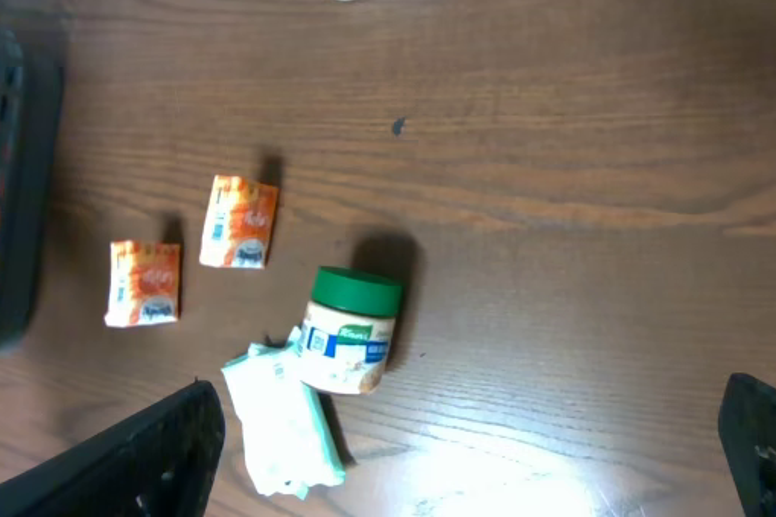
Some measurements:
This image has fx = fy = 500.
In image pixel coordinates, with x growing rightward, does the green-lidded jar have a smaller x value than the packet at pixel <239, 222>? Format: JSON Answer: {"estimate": "no"}
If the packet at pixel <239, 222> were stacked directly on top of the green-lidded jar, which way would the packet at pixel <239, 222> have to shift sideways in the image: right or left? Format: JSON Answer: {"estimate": "right"}
